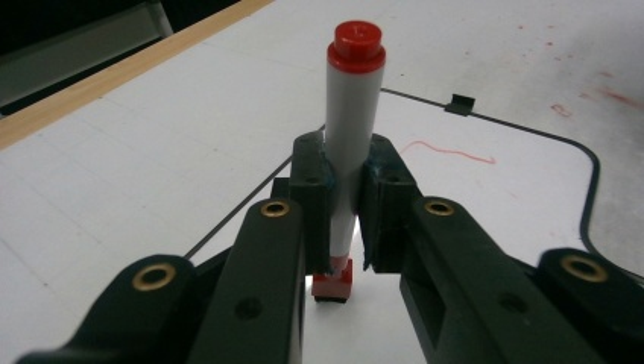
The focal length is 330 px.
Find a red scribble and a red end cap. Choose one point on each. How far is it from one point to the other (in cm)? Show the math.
Red scribble: pixel (491, 161), depth ≈ 19.6 cm
Red end cap: pixel (356, 50), depth ≈ 6.9 cm
Gap in the image plane ≈ 9.5 cm
Depth gap = 19.6 - 6.9 = 12.7 cm
Straight-line distance = sqrt(gap in the image plane^2 + depth gap^2) = sqrt(9.5^2 + 12.7^2) = 15.9 cm
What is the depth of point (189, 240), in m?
0.180
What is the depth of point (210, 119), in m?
0.259
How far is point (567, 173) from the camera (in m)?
0.185
